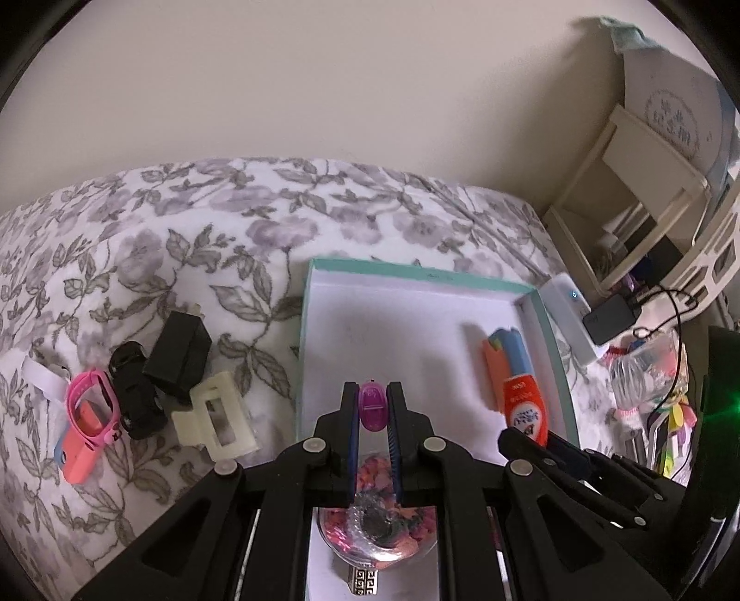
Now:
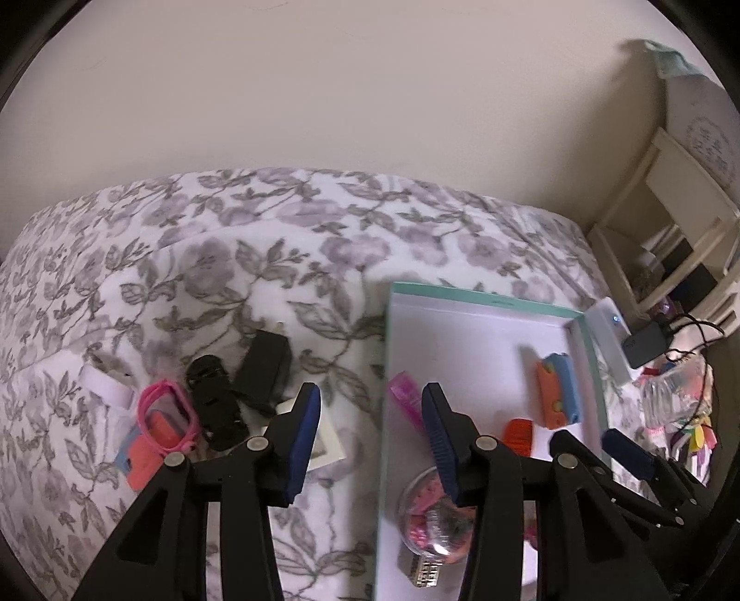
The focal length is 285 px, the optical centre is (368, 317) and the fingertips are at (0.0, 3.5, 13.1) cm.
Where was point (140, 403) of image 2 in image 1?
[68, 394]
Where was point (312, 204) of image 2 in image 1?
[244, 190]
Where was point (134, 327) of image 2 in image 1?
[72, 320]
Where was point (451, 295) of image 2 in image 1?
[380, 270]
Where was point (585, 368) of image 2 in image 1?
[541, 347]
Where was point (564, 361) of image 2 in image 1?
[514, 337]
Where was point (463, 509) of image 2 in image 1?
[405, 509]
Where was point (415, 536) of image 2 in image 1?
[333, 537]
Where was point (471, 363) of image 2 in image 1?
[405, 343]
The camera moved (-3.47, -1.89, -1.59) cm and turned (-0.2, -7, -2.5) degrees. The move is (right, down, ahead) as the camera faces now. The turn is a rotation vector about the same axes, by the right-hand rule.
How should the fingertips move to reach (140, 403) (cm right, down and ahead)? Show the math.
Same point in image 1: (68, 394)
Lens distortion: noticeable, but triangulation still works here
Without the rotation = (68, 394) rotated by (0.2, 7, 2.5) degrees = (131, 374)
Shift in y = 374 − 403 = -29 px
Pixels from centre = 374 − 317 = 57 px
Depth = (focal length × move down − pixels from centre × move ahead) ÷ shift = (285 × (-1.89) − 57 × (-1.59)) ÷ (-29) = (-538.65 − (-90.63)) ÷ (-29) = -448.02 ÷ (-29) = 15.4 cm
Right of the camera ≈ -17.0 cm
Down from the camera ≈ 6.4 cm
Offset = (right, down, depth) − fingertips = (-17.0, 6.4, 15.4) − (0.0, 3.5, 13.1) = (-17.0, 2.9, 2.3) cm
Between the fingers? no
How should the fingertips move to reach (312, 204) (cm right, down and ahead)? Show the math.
Same point in image 1: (244, 190)
Lens distortion: too large to triangulate
Estimated depth ≈ 31.5 cm
Right of the camera ≈ -6.7 cm
Down from the camera ≈ -13.5 cm
Offset = (right, down, depth) − fingertips = (-6.7, -13.5, 31.5) − (0.0, 3.5, 13.1) = (-6.7, -17.0, 18.4) cm
Between the fingers? no
